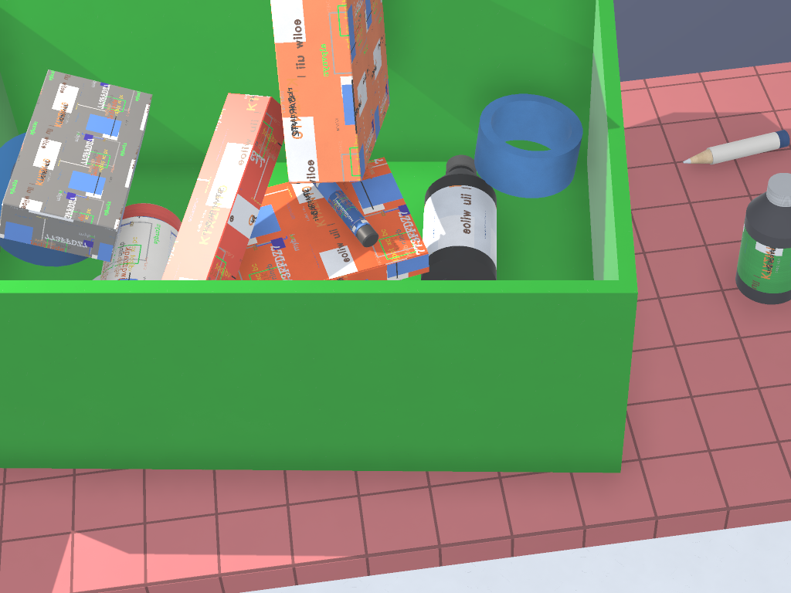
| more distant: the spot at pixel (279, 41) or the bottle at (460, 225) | the bottle at (460, 225) |
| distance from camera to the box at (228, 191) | 1.25 metres |
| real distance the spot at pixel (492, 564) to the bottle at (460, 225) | 0.90 metres |
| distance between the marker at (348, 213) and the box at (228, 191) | 0.11 metres |
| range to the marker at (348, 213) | 1.29 metres |
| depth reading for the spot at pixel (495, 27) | 1.45 metres |
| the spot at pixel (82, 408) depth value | 1.27 metres |
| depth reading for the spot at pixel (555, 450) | 1.28 metres |
